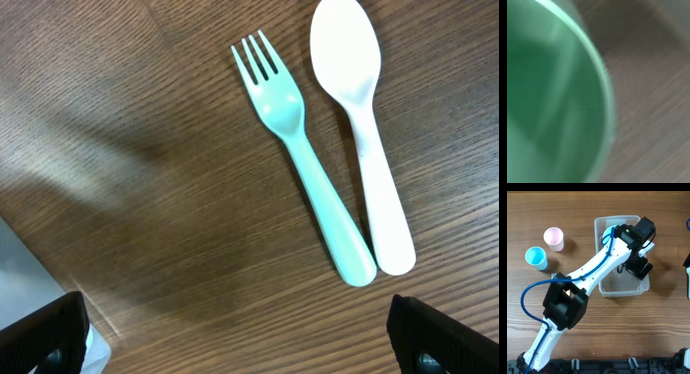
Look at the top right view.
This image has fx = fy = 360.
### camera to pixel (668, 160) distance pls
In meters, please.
0.19

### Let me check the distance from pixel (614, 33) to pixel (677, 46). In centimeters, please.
3

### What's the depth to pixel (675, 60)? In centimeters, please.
17

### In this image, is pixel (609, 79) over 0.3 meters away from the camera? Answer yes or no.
no

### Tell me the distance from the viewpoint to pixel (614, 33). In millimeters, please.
162

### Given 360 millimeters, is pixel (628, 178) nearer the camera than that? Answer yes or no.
yes

